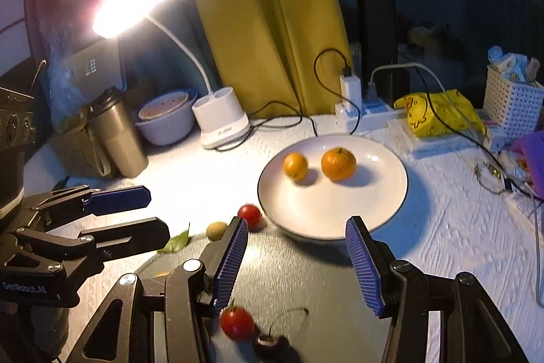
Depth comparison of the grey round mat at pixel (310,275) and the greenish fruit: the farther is the greenish fruit.
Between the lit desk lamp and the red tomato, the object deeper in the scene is the lit desk lamp.
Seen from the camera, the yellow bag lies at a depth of 0.281 m.
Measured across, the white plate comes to 0.174 m.
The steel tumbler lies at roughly 0.315 m from the camera.
